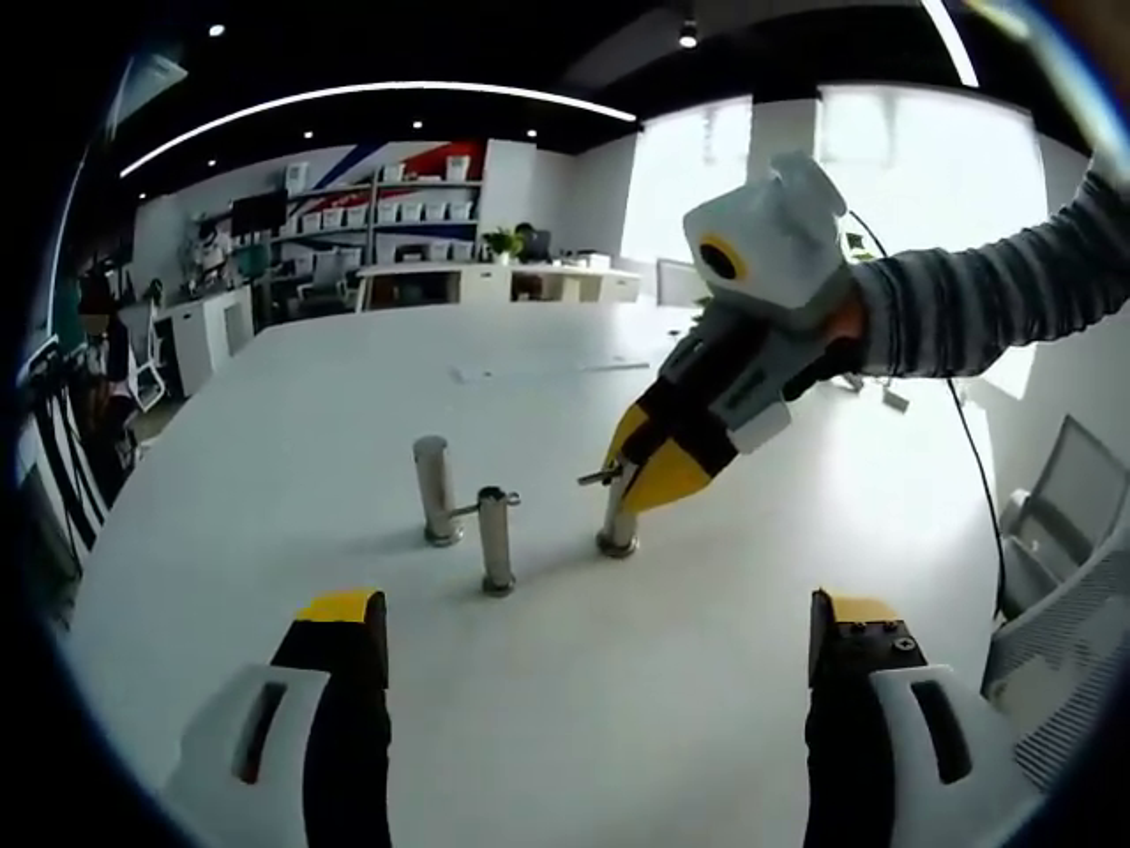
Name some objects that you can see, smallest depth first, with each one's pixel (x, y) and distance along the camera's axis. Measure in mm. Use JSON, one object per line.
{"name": "gray mesh office chair", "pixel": [678, 283], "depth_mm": 1611}
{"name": "green potted plant", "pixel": [504, 244], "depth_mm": 2883}
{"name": "white storage bin", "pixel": [331, 218], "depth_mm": 3249}
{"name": "white storage bin", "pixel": [394, 172], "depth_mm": 3394}
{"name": "white storage bin", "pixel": [458, 166], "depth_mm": 3735}
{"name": "white storage bin", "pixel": [433, 211], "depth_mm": 3860}
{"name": "white storage bin", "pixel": [436, 251], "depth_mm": 4112}

